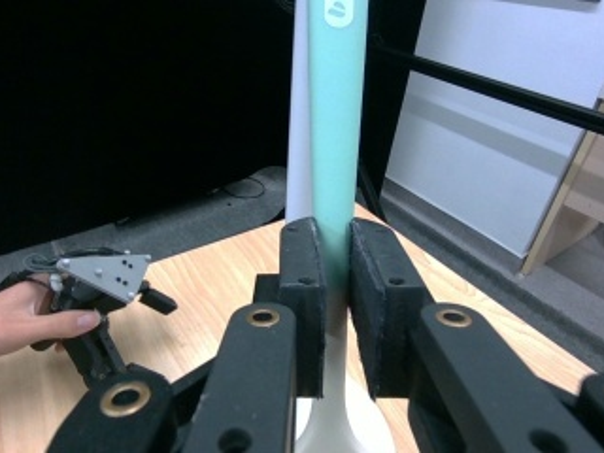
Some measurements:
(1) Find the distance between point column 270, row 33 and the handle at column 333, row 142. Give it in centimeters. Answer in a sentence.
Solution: The 3D distance between point column 270, row 33 and the handle at column 333, row 142 comes to 173 centimeters.
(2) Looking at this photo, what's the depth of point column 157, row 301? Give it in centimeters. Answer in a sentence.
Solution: Along the camera's viewing axis, point column 157, row 301 is 47 centimeters out.
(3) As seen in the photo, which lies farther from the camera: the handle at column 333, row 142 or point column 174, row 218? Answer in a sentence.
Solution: In terms of distance to the camera, between the handle at column 333, row 142 and point column 174, row 218 the larger belongs to point column 174, row 218.
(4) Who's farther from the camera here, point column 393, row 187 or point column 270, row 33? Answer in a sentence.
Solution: Out of point column 393, row 187 and point column 270, row 33, the one further from the camera is point column 393, row 187.
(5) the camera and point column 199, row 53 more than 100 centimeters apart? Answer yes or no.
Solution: yes
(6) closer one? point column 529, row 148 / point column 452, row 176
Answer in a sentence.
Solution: Of point column 529, row 148 and point column 452, row 176, the one in front from the camera's view is point column 529, row 148.
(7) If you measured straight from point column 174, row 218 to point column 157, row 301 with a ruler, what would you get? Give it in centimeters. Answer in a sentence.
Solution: The distance separating point column 174, row 218 and point column 157, row 301 is roughly 136 centimeters.
